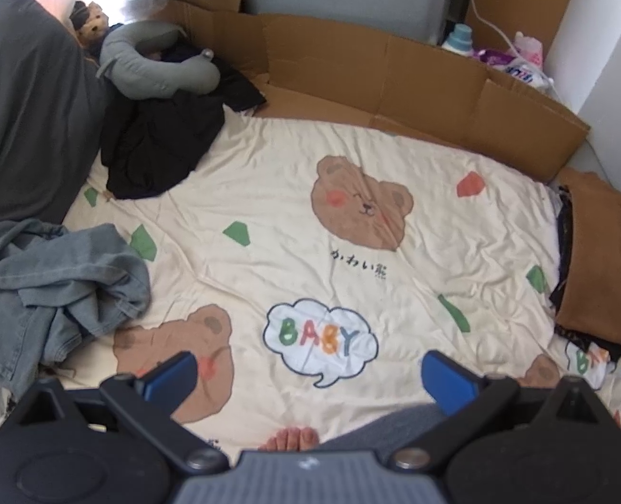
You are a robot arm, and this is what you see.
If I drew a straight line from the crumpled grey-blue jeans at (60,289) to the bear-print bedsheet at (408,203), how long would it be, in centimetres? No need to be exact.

~65 cm

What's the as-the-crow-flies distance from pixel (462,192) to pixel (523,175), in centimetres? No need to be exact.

~17 cm

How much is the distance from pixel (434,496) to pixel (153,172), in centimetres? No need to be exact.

~71 cm

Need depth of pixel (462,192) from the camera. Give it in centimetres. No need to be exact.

~66 cm

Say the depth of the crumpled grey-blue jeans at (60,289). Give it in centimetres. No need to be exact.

~48 cm

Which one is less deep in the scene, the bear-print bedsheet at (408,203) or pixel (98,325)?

Pixel (98,325)

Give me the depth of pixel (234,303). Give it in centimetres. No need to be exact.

~56 cm

